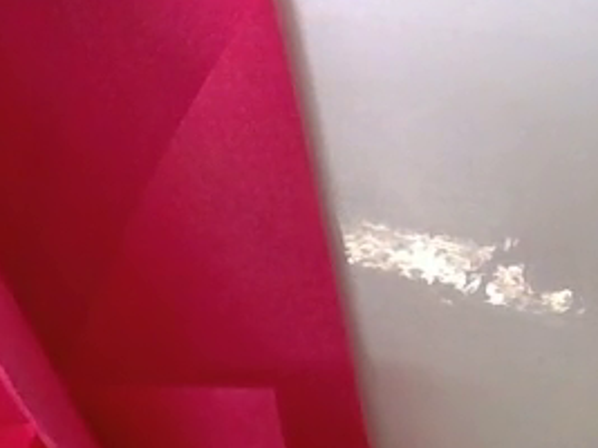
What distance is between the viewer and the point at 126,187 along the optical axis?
0.337ft

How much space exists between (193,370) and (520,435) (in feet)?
0.121

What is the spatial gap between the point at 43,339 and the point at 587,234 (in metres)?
0.063

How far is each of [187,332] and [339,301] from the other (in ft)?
0.059

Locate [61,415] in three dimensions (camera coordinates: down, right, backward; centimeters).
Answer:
(2.2, -2.7, -10.0)

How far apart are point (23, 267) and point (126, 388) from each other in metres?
0.019

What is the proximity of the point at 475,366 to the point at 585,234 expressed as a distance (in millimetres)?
17

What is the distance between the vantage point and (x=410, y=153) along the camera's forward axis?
0.313 feet

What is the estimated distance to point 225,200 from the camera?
0.100 meters

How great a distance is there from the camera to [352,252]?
0.320ft

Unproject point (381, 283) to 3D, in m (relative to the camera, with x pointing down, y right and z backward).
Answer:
(0.007, 0.009, -0.096)

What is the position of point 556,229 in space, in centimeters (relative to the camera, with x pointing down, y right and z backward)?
(0.1, 2.6, -9.0)

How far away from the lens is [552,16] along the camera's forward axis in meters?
0.091

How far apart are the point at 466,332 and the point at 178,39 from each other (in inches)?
1.79

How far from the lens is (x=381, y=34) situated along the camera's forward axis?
97 mm

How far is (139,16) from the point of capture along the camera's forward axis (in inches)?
4.05

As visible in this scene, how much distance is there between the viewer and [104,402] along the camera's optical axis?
0.334ft

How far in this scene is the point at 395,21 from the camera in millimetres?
96
